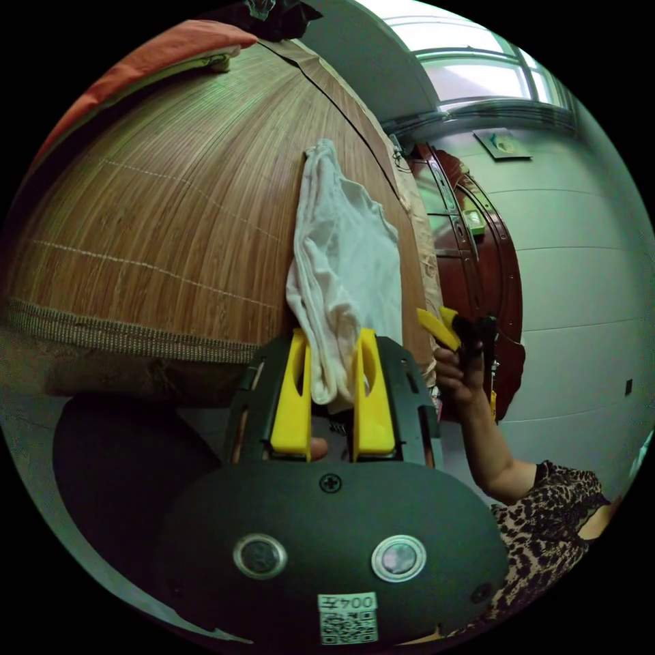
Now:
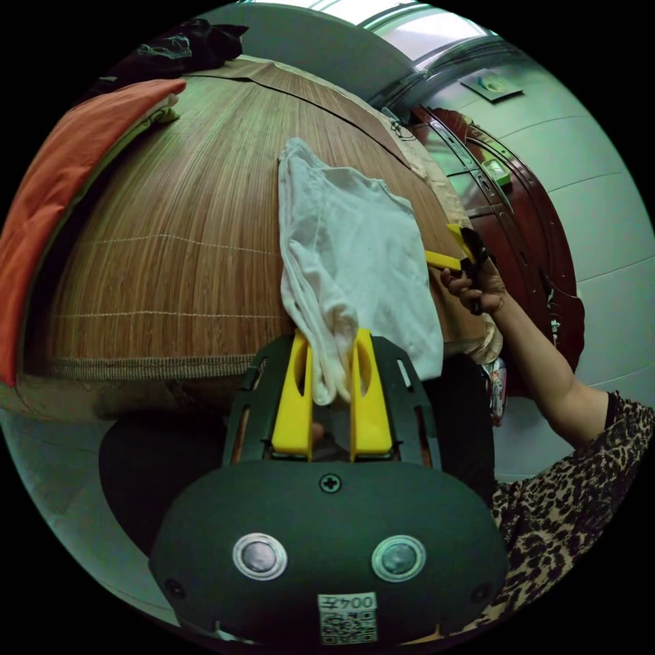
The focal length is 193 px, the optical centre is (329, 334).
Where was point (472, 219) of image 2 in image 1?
[439, 258]
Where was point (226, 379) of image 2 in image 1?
[221, 367]
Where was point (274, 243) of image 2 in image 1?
[288, 234]
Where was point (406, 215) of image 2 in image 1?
[392, 242]
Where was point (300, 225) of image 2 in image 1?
[319, 226]
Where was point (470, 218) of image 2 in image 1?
[437, 257]
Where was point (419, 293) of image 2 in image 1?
[391, 314]
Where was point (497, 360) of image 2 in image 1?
[437, 387]
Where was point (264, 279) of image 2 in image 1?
[274, 267]
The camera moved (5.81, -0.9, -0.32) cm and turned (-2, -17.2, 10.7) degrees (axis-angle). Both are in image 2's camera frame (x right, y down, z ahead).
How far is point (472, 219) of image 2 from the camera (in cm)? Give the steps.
In image 1: (439, 258)
Lens distortion: too large to triangulate
Depth ≈ 84.6 cm
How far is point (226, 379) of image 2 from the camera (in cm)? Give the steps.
In image 1: (221, 367)
Lens distortion: too large to triangulate
Depth ≈ 15.8 cm
